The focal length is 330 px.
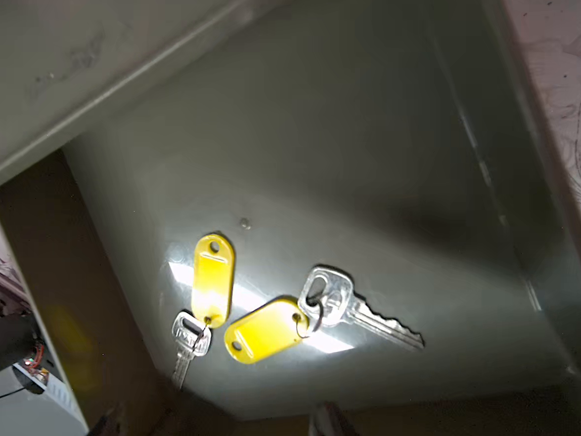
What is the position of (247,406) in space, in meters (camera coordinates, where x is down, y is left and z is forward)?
(0.098, 0.025, 0.181)

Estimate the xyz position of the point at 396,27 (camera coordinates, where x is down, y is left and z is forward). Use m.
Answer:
(-0.065, -0.037, 0.136)

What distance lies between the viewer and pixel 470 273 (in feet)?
0.48

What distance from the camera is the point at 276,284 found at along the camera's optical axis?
0.16 meters

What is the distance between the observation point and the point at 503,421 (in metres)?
0.14

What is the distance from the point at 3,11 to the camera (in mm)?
112

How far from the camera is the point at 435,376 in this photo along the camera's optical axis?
0.509ft

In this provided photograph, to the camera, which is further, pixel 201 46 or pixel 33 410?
pixel 33 410

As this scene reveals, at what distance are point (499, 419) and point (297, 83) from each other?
0.14 metres

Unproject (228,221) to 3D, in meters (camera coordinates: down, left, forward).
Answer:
(0.002, 0.032, 0.164)

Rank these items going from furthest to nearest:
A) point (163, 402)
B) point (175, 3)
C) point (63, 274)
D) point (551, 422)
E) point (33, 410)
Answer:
point (33, 410) > point (163, 402) > point (63, 274) > point (551, 422) > point (175, 3)

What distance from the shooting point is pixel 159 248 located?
0.18 metres

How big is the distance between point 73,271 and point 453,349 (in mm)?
184

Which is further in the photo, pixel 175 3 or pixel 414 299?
pixel 414 299

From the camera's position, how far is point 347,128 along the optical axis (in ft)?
0.48

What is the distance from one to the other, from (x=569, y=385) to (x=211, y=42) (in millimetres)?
166

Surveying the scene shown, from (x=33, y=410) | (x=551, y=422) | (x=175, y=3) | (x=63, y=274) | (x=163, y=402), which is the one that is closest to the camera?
(x=175, y=3)

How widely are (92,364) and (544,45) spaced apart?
0.33m

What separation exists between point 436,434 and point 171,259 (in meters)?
0.14

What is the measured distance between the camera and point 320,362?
0.545 feet

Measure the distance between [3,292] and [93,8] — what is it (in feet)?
1.69

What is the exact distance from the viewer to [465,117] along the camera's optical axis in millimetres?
137
